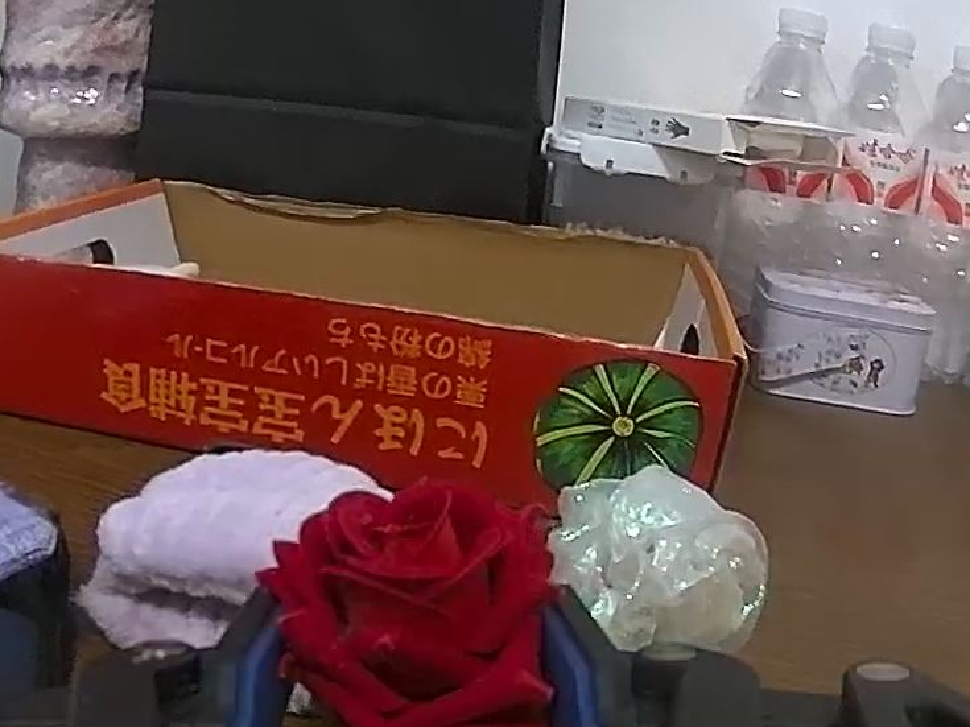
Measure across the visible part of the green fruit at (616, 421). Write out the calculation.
Physical size ≈ 6.0 cm
Edges: (534, 430), (701, 412)
Size in pixels = √((701 - 534)² + (430 - 412)²) = 168 px
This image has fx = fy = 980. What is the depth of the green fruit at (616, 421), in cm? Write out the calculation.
Distance from the camera = focal length · physical size / size in pixels = 980 · 6.0 / 168 = 35.0 cm
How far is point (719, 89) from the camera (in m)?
0.63
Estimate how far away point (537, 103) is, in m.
0.54
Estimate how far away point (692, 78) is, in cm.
62.9
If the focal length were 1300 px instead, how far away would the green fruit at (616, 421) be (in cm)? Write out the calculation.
Distance from the camera = focal length · physical size / size in pixels = 1300 · 6.0 / 168 = 46.4 cm
